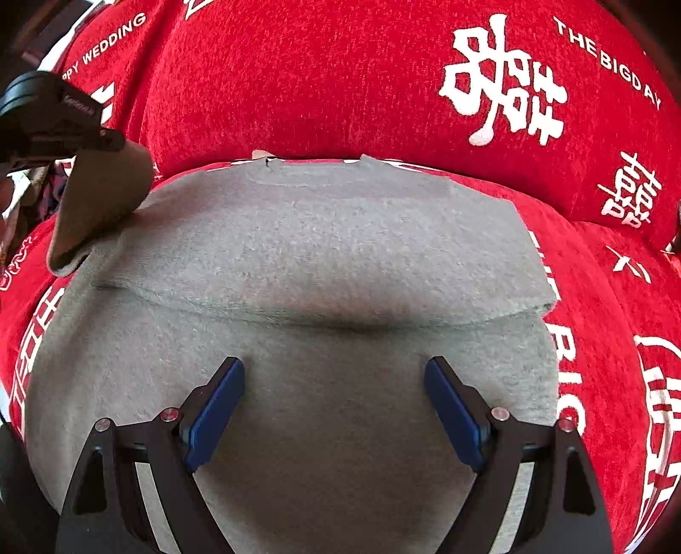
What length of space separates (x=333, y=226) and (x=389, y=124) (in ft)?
0.60

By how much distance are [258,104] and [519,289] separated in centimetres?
35.5

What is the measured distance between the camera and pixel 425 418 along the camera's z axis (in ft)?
0.34

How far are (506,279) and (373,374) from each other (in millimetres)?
104

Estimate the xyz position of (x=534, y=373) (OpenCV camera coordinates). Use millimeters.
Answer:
(108, 44, 106)

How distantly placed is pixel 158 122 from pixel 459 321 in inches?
20.20

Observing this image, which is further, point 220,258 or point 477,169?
point 477,169

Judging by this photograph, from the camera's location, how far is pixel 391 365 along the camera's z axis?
0.12 m

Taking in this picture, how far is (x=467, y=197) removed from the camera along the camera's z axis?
9.16 inches

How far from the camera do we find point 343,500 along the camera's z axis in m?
0.08

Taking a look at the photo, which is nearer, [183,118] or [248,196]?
[248,196]

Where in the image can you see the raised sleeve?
(102, 200)

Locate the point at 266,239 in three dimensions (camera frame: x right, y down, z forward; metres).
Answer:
(-0.052, -0.040, 0.194)

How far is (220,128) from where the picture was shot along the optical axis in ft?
1.01

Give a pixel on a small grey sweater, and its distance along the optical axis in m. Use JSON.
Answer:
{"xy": [324, 264], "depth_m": 0.172}

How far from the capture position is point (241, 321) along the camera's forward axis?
0.14 m

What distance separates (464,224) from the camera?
0.631ft

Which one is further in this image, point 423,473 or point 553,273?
point 553,273

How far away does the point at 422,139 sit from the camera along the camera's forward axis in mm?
279
